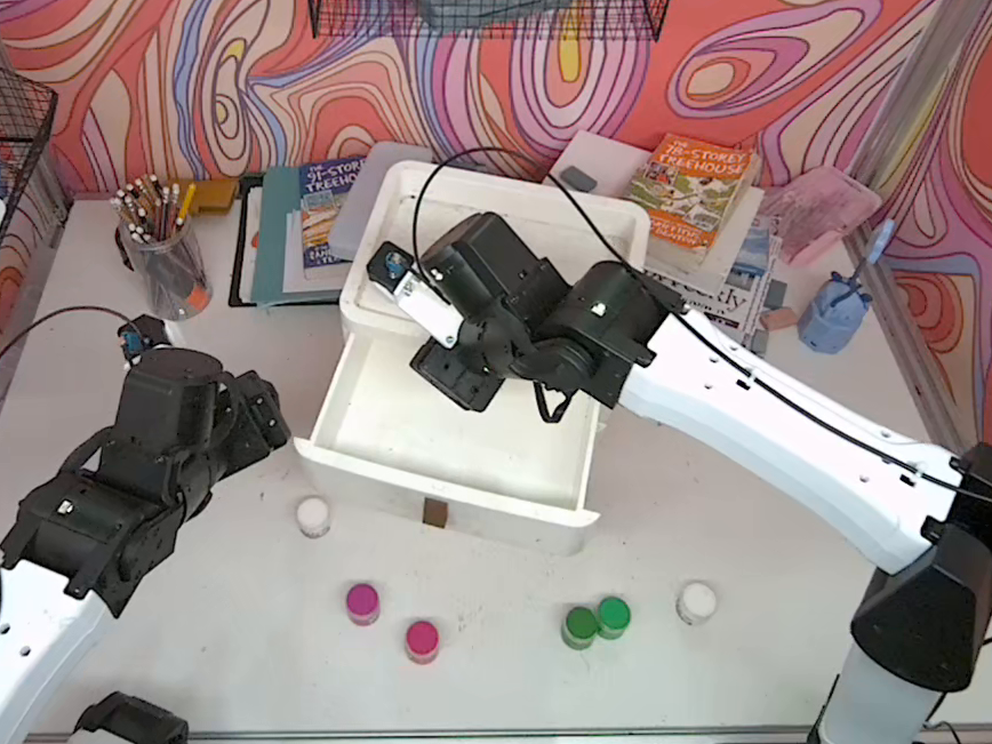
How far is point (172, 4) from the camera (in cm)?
103.2
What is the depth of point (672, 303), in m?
0.52
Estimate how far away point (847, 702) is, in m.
0.59
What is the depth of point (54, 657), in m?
0.47
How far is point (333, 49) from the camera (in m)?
1.08
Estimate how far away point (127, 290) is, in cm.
111.5
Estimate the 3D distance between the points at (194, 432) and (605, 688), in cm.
51.5
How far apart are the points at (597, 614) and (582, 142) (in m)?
0.63
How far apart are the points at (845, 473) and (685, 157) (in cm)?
70.4
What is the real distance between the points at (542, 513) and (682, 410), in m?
0.23
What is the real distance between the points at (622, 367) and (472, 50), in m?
0.70
